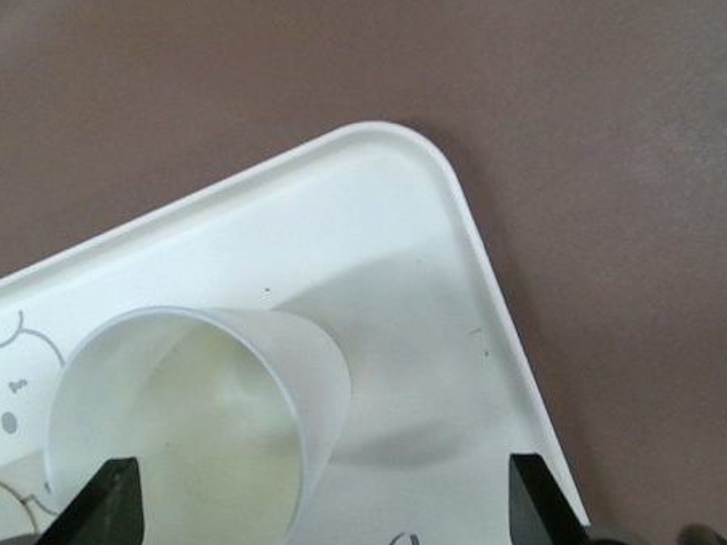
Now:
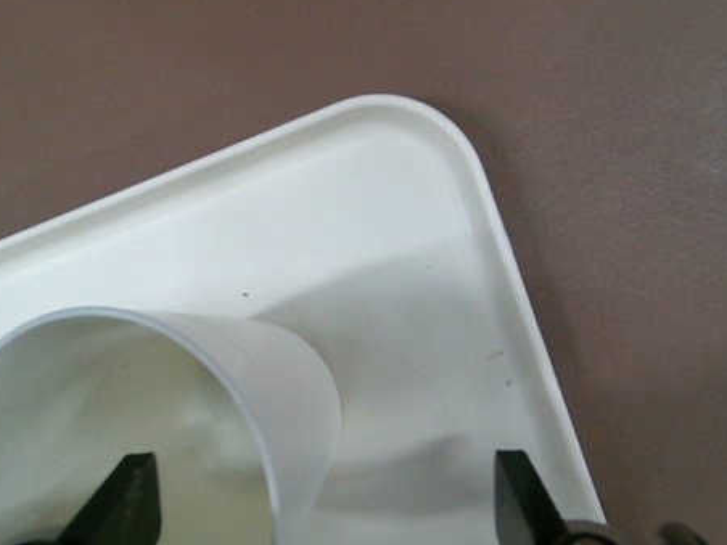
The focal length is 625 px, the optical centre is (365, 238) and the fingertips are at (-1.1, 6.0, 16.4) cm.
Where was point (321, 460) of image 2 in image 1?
[334, 425]
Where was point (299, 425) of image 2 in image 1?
[316, 391]
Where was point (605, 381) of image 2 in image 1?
[564, 349]
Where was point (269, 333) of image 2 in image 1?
[289, 321]
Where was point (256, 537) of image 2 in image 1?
[285, 487]
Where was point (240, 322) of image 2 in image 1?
[265, 312]
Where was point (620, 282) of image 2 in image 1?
[574, 267]
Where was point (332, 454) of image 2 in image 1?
[343, 418]
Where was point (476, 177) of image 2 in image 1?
[453, 188]
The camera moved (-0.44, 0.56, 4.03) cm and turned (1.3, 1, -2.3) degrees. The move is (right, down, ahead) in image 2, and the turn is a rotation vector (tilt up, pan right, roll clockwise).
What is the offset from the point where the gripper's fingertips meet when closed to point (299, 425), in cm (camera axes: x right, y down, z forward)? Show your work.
Match in image 1: (316, 391)
Lens distortion: small
Without the rotation = (316, 391) rotated by (-1.3, -1, 2.3) degrees = (298, 404)
Disparity in y = 404 - 425 = -21 px
Pixels from centre = 404 - 238 = 166 px
Depth = (focal length * move down - pixels from centre * move ahead) / disparity = (625 * 0.56 - 166 * 4.03) / (-21) = (350 - 668.98) / (-21) = -318.98 / (-21) = 15.2 cm
Right of the camera = (x - centre x) * depth / focal length = (299 - 365) * 15.2 / 625 = -1.6 cm
Down from the camera = (y - centre y) * depth / focal length = (425 - 238) * 15.2 / 625 = 4.5 cm
From the fingertips = (right, down, depth) - fingertips = (-1.6, 4.5, 15.2) - (-1.1, 6.0, 16.4) = (-0.5, -1.5, -1.2) cm
Between the fingers? maybe
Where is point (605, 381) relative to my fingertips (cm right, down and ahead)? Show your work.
Match in image 1: (564, 349)
Lens distortion: small
Without the rotation = (564, 349) rotated by (-1.3, -1, 2.3) degrees = (548, 371)
Disparity in x = 548 - 605 = -57 px
Pixels from centre = 548 - 365 = 183 px
Depth = (focal length * move right - pixels from centre * move ahead) / disparity = (625 * (-0.44) - 183 * 4.03) / (-57) = (-275 - 737.49) / (-57) = -1012.49 / (-57) = 17.8 cm
Right of the camera = (x - centre x) * depth / focal length = (605 - 365) * 17.8 / 625 = 6.8 cm
Down from the camera = (y - centre y) * depth / focal length = (381 - 238) * 17.8 / 625 = 4.1 cm
From the fingertips = (right, down, depth) - fingertips = (6.8, 4.1, 17.8) - (-1.1, 6.0, 16.4) = (7.9, -1.9, 1.4) cm
Between the fingers? no
